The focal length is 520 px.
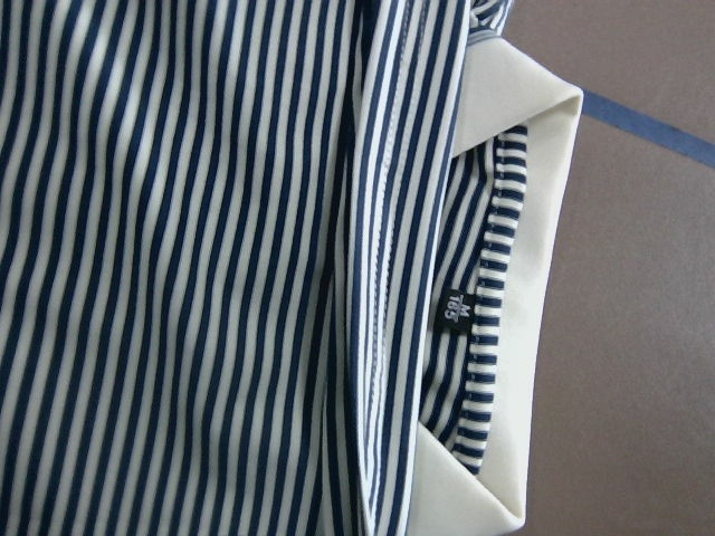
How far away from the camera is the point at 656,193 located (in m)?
0.22

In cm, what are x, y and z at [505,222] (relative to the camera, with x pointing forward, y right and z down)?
(18.8, 5.3, -1.6)

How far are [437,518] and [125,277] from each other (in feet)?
0.42

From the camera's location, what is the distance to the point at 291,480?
0.17 metres

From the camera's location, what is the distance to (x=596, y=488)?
0.674 feet

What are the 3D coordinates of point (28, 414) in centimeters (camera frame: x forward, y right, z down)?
(15.2, -9.7, 4.4)

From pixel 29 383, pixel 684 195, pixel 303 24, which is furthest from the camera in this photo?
pixel 684 195

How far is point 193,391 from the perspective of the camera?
15.9 centimetres

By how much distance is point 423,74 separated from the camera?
0.18 metres

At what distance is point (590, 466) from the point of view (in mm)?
205

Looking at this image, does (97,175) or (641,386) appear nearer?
(97,175)

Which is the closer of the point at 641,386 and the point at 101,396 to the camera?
the point at 101,396

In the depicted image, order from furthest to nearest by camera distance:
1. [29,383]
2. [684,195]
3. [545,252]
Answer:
[684,195] → [545,252] → [29,383]

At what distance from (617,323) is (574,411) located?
1.57 inches

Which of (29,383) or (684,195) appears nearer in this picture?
(29,383)

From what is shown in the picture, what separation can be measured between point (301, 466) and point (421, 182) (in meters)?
0.10

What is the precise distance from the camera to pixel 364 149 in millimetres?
167

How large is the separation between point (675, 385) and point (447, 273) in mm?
115

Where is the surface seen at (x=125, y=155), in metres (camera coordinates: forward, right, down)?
(0.159, -0.072, -0.034)

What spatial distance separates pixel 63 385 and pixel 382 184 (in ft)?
0.38

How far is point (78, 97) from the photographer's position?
156 millimetres

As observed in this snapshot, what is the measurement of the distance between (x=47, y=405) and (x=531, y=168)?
17.9cm

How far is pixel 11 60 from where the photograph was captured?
155 mm
